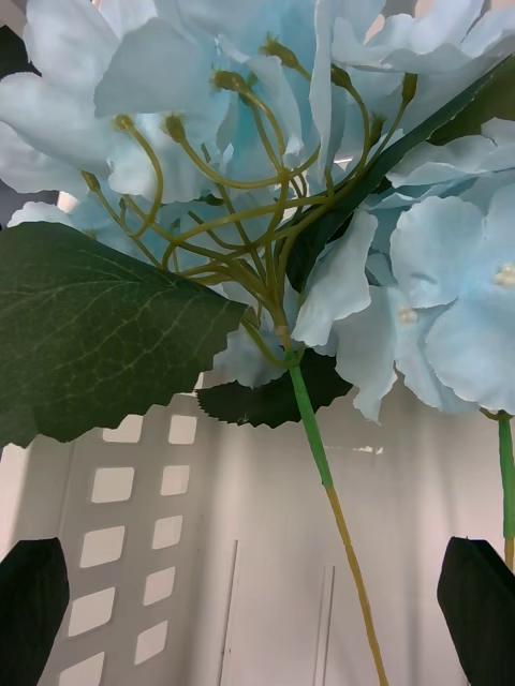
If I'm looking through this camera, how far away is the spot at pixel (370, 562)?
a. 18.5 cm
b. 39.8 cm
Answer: a. 18.5 cm
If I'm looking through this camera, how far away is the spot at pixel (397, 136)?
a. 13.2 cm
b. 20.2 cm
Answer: a. 13.2 cm
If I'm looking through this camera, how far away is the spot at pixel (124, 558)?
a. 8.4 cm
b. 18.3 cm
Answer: b. 18.3 cm
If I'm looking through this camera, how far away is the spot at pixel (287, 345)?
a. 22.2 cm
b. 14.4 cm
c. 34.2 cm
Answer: b. 14.4 cm
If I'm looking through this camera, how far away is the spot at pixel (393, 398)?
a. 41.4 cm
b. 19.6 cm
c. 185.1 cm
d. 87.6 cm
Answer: b. 19.6 cm
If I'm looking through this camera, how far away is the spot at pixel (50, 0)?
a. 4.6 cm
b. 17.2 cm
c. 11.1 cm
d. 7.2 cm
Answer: c. 11.1 cm
